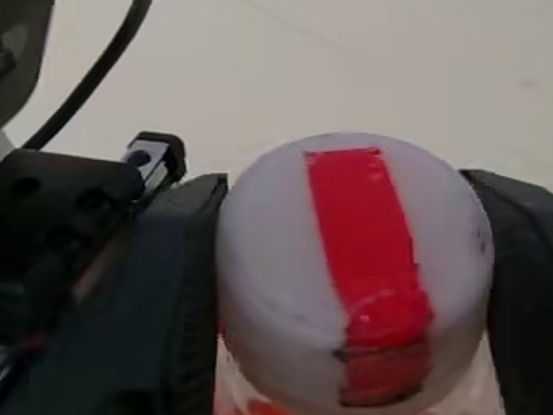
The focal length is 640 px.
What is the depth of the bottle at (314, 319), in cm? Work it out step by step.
True span ≈ 3.3 cm
Endpoints: (222, 318), (484, 323)
Span in the image = √((484 − 222)² + (323 − 318)²) = 262 px
Distance = focal length × true span / span in the image = 640 × 3.3 / 262 = 8.1 cm
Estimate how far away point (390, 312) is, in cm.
7.4
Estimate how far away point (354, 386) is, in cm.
7.7
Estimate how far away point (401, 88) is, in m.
0.40
